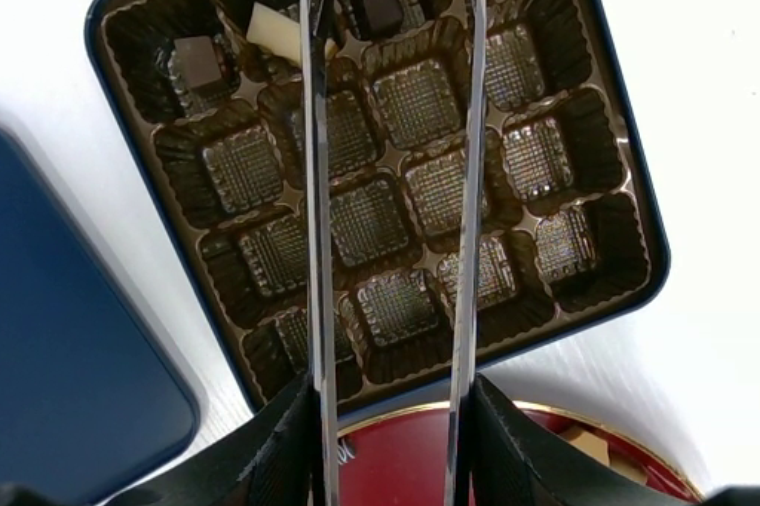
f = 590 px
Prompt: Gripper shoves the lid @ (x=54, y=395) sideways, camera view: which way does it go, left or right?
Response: left

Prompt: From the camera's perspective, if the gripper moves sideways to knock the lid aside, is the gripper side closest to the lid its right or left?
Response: left

